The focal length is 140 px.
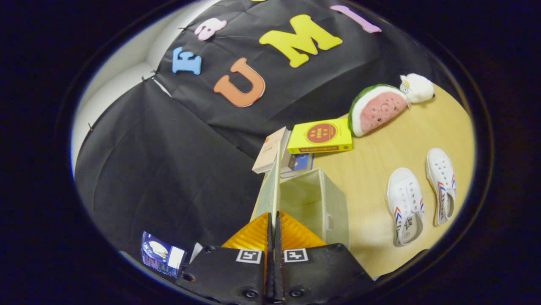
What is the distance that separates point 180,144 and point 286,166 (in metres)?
0.751

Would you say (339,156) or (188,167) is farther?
(188,167)

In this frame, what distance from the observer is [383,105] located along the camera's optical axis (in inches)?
13.30

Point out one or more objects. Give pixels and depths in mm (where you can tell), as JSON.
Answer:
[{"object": "watermelon-slice plush", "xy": [378, 110], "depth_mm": 356}, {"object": "small screen", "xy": [162, 254]}, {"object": "white plush", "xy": [418, 88]}, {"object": "beige book", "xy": [270, 150], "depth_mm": 675}, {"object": "pale green storage box", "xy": [315, 203], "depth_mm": 412}, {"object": "yellow book", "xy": [321, 135], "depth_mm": 536}]

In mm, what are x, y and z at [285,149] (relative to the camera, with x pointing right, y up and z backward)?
(52, 31, -621)

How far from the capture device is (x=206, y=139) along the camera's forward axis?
2.987 feet

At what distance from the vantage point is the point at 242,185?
38.33 inches

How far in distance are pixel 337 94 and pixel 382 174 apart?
0.555m

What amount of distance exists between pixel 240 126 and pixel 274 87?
1.307 feet

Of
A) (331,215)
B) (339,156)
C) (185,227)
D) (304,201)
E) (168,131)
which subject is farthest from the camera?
(168,131)

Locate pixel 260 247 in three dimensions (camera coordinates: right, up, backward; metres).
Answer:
(-0.010, -0.078, -0.078)

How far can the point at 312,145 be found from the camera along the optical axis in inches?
20.62

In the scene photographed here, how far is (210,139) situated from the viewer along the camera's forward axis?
0.930 meters

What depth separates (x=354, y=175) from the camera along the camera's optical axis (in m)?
0.394

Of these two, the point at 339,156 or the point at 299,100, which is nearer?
the point at 339,156

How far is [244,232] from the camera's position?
0.099 meters

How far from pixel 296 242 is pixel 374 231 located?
0.979ft

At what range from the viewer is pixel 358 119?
42.0 centimetres
